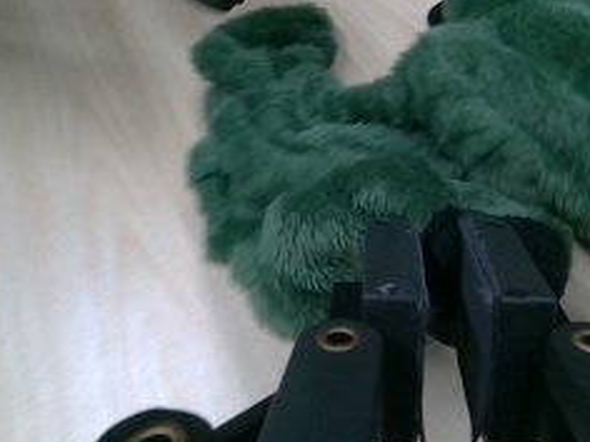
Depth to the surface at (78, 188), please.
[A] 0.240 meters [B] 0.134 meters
A

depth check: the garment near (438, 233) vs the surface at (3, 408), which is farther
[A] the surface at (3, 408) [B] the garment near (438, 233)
A

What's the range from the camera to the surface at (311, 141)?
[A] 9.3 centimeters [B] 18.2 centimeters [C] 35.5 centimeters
B

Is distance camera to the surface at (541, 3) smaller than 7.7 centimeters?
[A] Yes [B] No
B

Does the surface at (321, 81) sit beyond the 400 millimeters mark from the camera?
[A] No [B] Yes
A

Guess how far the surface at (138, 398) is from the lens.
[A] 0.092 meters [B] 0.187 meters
B

